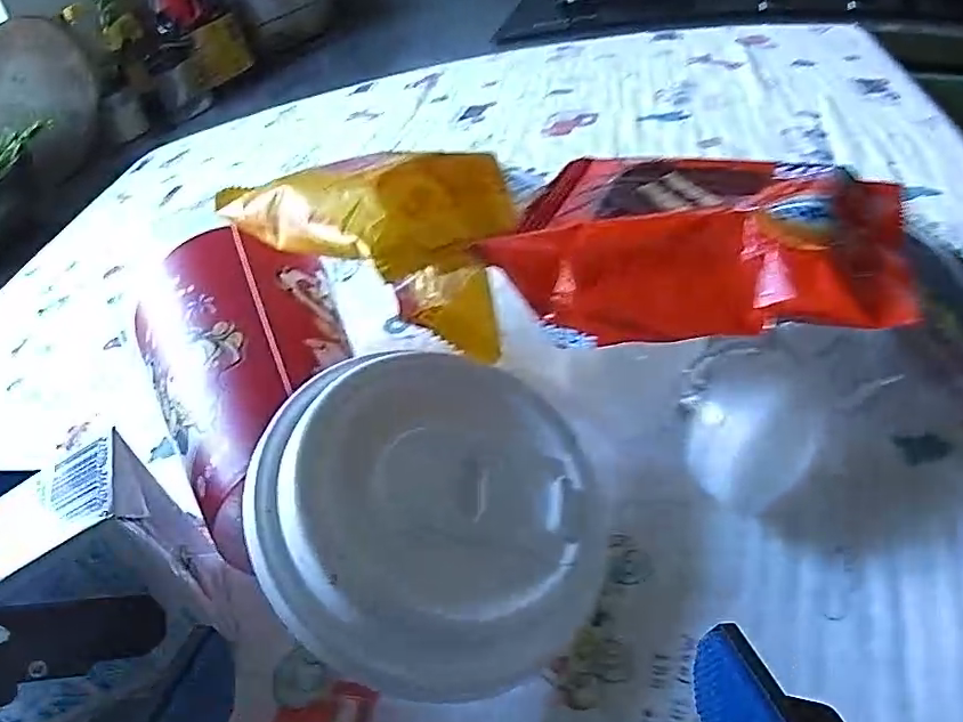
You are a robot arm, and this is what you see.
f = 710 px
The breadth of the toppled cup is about 87 mm.
